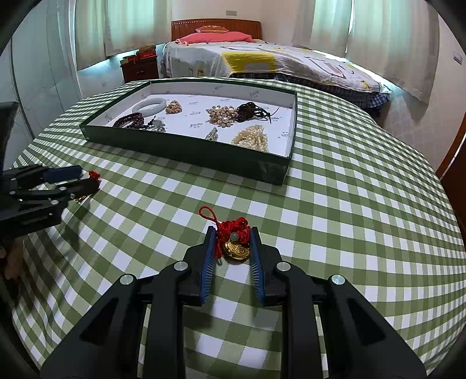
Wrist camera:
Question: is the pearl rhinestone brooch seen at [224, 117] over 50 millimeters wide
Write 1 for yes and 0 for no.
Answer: 0

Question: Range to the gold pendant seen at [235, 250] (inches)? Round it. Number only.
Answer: 5

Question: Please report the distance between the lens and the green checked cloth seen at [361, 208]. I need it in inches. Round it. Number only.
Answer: 6

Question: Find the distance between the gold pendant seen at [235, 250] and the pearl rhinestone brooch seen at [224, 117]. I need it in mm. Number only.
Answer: 188

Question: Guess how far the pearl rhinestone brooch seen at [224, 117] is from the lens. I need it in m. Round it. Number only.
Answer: 0.24

